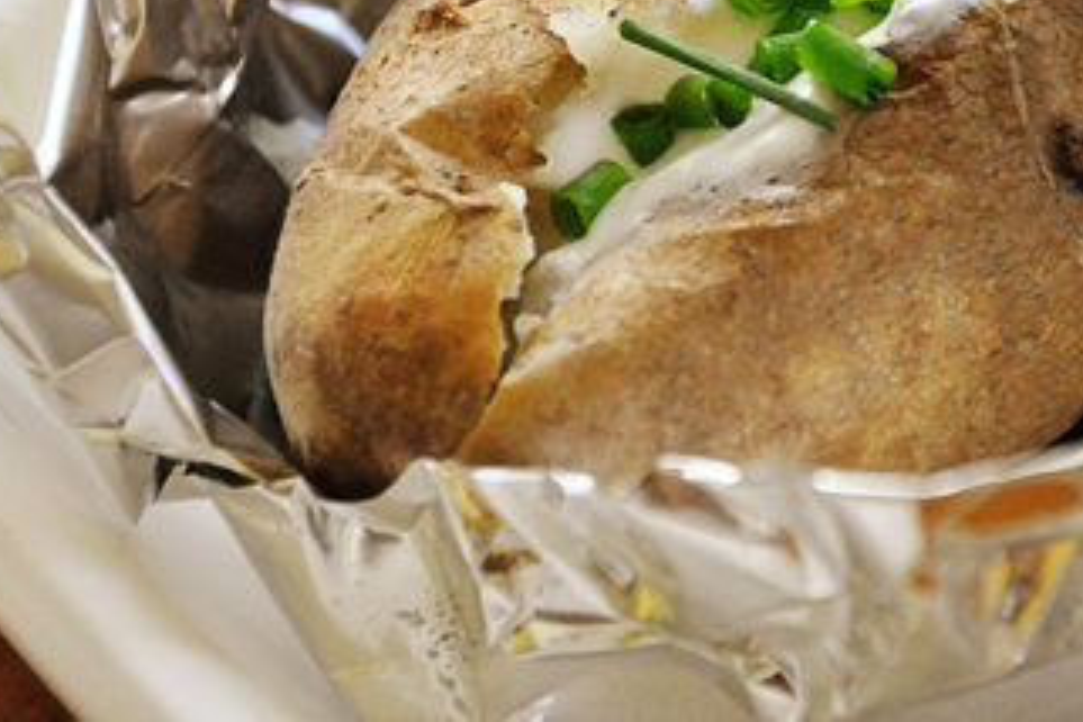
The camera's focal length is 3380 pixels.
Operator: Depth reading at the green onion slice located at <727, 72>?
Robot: The depth is 300 millimetres.
